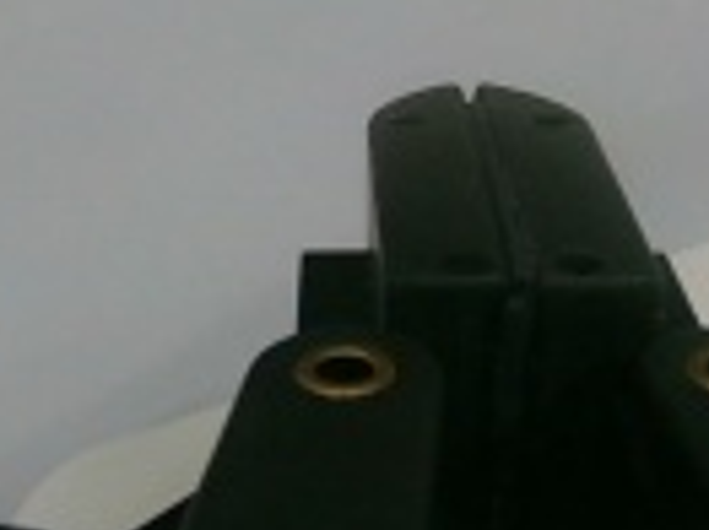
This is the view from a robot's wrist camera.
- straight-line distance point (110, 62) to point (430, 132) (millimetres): 130
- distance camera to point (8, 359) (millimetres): 188
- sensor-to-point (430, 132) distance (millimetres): 105
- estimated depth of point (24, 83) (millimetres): 218
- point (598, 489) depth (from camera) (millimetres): 86
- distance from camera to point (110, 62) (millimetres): 220
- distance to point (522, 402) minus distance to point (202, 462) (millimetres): -57
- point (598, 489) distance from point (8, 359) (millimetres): 125
